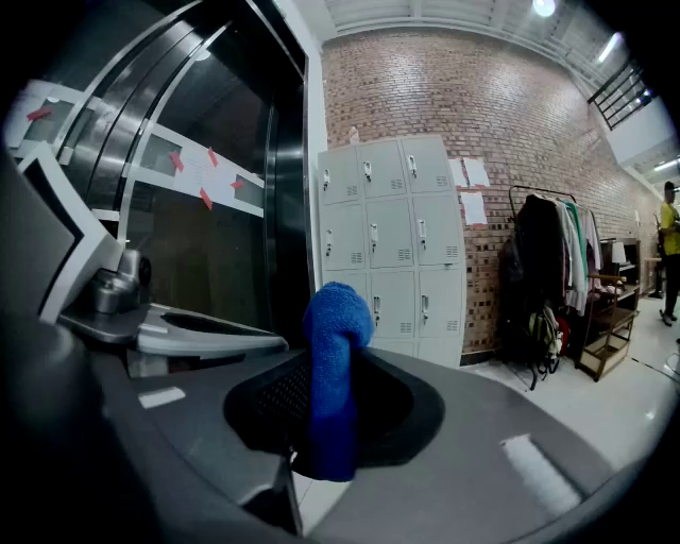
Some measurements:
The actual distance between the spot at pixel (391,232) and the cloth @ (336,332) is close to 96.1 centimeters.
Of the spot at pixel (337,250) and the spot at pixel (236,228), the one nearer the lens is the spot at pixel (236,228).
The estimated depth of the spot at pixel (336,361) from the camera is 7.8 centimeters.
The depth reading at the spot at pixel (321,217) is 108.6 centimeters.
